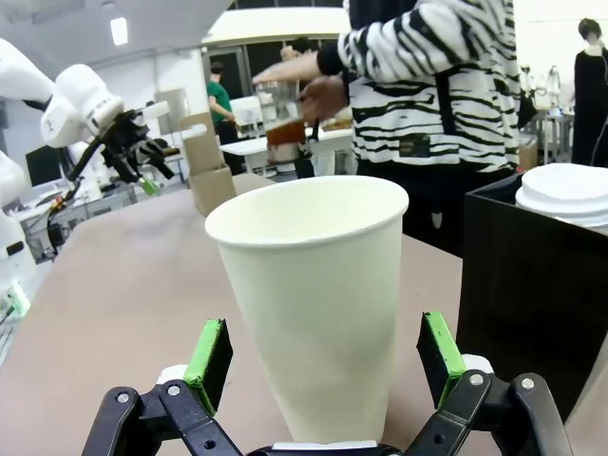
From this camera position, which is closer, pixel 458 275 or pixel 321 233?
pixel 321 233

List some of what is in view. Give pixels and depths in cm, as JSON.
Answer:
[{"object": "black box", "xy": [532, 285], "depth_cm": 16.5}, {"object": "white paper cup", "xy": [313, 285], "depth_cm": 11.9}]

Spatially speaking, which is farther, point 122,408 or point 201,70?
point 201,70

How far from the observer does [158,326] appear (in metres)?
0.362

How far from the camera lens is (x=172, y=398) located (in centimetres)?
8.9

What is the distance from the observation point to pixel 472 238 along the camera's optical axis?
19.9 cm

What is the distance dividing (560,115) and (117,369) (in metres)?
5.215

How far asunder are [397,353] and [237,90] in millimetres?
6861

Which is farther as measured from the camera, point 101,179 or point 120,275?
point 101,179

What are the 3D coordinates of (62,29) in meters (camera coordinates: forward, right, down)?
(2.691, -2.730, -2.314)

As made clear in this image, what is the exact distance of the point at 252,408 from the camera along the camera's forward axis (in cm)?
23.9

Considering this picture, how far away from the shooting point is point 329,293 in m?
0.121

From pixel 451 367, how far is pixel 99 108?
0.701 meters

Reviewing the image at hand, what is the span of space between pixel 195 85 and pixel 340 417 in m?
6.782

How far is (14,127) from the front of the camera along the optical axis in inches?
174.20

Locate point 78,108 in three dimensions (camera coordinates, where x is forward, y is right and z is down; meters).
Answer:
(0.557, -0.454, -0.254)

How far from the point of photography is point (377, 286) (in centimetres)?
12.8

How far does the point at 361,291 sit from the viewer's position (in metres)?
0.124
